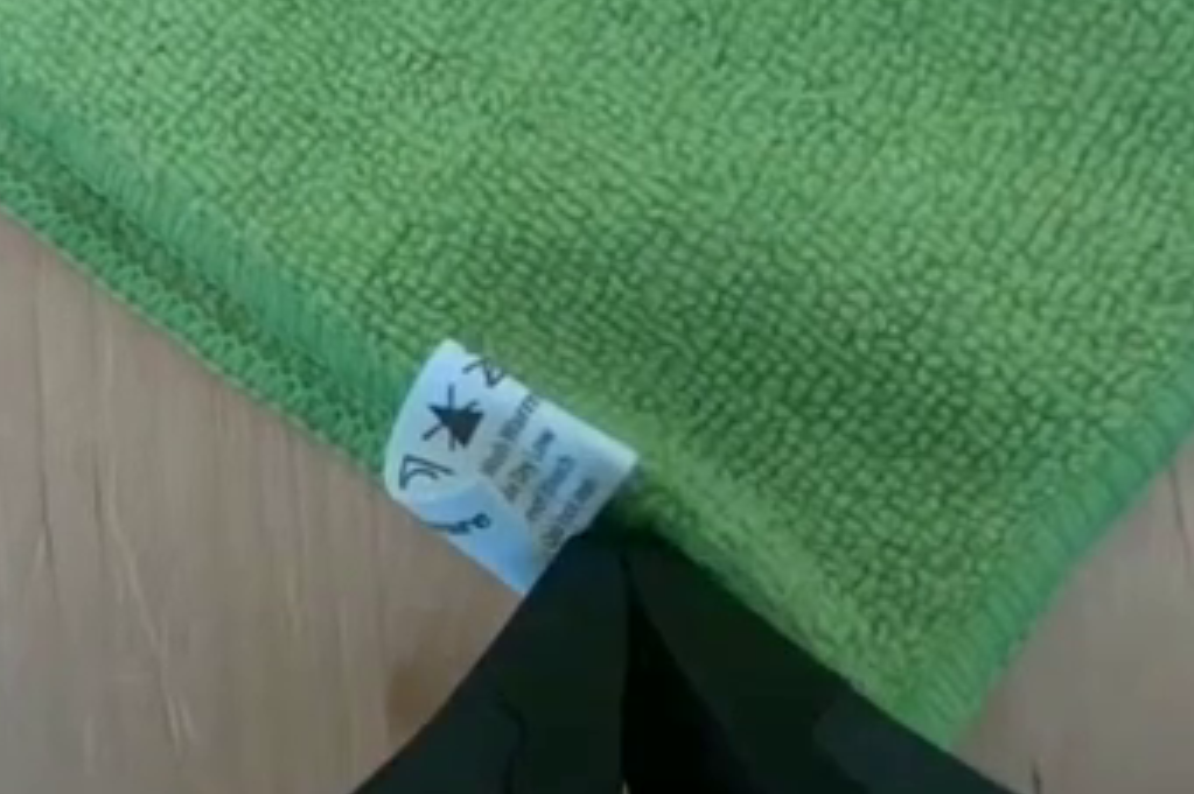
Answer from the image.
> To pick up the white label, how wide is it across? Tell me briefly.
The white label measures 0.020 meters across.
